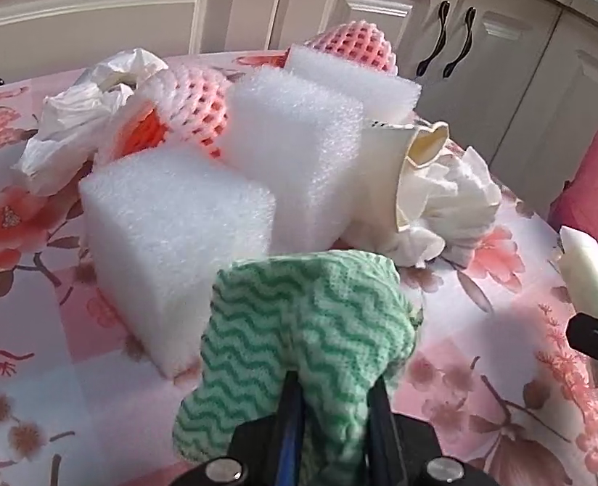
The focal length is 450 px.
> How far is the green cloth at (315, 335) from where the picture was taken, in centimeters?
11.0 centimeters, roughly.
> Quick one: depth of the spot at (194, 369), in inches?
Close to 7.0 inches.
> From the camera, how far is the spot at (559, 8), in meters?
Its depth is about 0.669 meters.
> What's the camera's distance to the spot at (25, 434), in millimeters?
I'd estimate 138 millimeters.
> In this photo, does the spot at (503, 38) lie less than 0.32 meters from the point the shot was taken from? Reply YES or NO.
NO.
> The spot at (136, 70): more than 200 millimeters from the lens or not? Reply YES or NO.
YES.
